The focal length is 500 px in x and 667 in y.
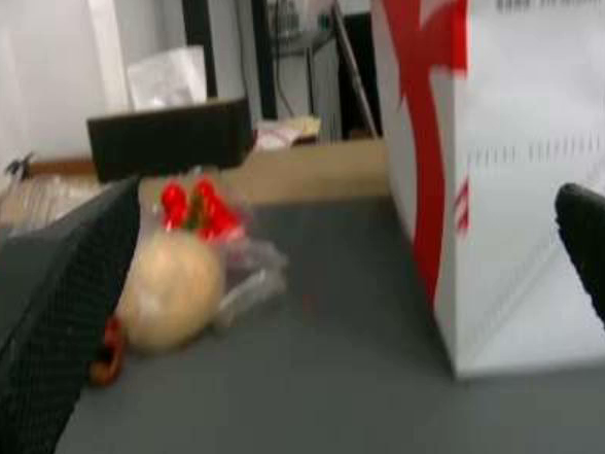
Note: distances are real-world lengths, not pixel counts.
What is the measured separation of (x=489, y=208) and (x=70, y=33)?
72.6cm

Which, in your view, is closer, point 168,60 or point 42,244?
point 42,244

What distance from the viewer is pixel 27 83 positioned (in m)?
0.822

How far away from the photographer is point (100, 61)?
0.795 m

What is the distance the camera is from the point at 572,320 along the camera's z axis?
0.276 m

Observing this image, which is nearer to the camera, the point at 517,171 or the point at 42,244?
the point at 42,244

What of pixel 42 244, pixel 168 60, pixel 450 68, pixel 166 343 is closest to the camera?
pixel 42 244

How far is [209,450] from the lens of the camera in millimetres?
273

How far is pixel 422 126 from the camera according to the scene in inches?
12.00

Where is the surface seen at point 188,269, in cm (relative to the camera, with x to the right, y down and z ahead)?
(-8.0, 2.2, 35.7)

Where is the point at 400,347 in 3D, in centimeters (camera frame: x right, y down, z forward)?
(6.3, 5.7, 32.5)

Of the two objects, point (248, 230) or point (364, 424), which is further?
point (248, 230)

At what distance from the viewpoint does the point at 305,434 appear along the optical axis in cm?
27.2

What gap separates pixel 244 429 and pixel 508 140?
18.2cm

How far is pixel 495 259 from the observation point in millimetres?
268

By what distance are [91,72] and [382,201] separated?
51.9 cm

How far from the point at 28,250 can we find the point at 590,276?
0.114 metres

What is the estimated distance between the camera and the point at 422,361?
1.016ft

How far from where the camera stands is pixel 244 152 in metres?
0.776

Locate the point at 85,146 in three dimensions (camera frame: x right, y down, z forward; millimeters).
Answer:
(-366, -102, 840)

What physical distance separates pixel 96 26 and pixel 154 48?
0.165 m

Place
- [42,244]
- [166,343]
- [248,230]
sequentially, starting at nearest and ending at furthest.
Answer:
[42,244] → [166,343] → [248,230]

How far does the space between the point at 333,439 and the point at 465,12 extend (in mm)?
175
